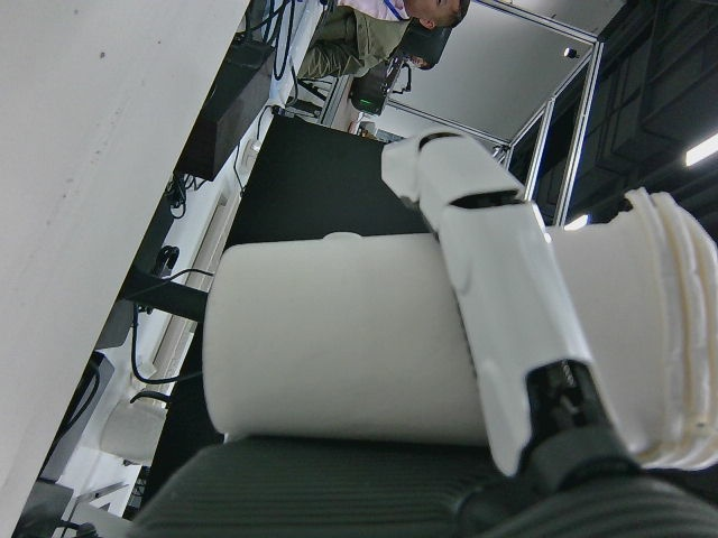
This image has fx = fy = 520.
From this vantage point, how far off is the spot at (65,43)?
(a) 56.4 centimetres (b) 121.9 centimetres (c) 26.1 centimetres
(c)
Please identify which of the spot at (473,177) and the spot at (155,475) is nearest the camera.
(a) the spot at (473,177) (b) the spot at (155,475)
(a)
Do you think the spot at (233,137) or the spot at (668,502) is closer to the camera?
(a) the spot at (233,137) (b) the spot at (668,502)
(b)
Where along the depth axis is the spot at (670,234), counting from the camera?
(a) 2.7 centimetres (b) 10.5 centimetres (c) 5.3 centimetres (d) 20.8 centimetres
(b)
